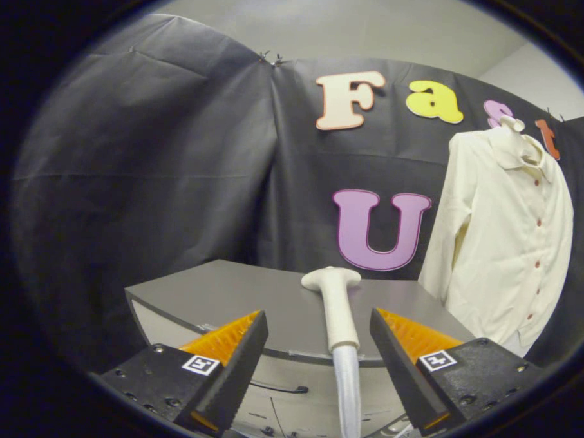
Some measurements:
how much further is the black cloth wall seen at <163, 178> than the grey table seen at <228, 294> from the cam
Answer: approximately 10.8 centimetres
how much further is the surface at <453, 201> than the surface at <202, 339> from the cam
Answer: approximately 18.1 centimetres
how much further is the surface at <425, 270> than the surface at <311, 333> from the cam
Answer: approximately 13.3 centimetres
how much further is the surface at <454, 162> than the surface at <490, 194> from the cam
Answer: approximately 4.8 centimetres
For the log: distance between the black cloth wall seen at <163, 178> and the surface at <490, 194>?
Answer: approximately 68.8 centimetres
